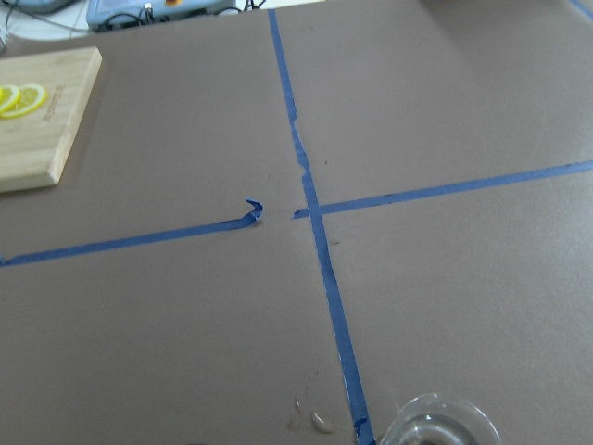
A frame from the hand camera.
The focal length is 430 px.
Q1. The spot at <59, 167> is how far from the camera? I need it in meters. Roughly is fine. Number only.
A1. 0.42

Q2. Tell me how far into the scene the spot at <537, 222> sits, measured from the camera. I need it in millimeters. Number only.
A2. 345

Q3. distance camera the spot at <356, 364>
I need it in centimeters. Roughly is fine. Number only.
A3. 28

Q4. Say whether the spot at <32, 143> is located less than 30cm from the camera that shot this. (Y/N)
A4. N

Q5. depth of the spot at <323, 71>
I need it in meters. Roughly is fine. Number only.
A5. 0.51

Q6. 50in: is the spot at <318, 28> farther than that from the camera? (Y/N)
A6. N

